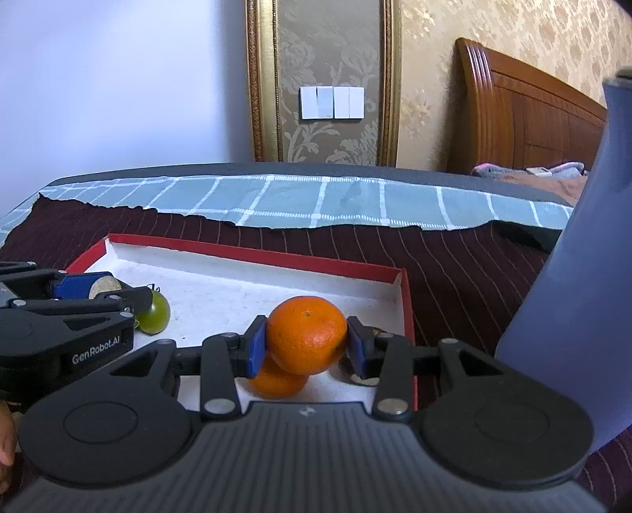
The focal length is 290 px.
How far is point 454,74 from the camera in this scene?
743mm

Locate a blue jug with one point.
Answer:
[572,296]

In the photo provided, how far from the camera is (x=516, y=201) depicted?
0.399 m

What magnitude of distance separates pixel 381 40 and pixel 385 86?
140mm

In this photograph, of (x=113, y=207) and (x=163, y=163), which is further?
(x=163, y=163)

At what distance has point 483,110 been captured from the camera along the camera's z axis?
2.313 ft

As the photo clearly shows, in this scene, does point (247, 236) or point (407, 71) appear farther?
point (407, 71)

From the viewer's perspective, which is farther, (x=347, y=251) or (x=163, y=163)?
(x=163, y=163)

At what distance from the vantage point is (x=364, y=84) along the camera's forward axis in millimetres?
701

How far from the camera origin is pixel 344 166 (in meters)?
0.514

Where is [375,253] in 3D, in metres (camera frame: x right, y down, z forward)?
(0.072, 0.004, 0.302)

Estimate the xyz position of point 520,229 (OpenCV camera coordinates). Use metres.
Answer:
(0.276, -0.026, 0.307)

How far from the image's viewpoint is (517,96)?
715 millimetres

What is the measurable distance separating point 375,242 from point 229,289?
0.529 feet

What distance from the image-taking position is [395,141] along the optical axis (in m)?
0.798

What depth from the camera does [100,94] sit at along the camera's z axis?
65.9 cm

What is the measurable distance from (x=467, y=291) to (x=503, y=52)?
3.404 ft

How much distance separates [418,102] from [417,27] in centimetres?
25.1

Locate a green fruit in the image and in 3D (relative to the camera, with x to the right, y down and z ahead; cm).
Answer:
(156,313), at (-11.6, 5.0, 20.4)
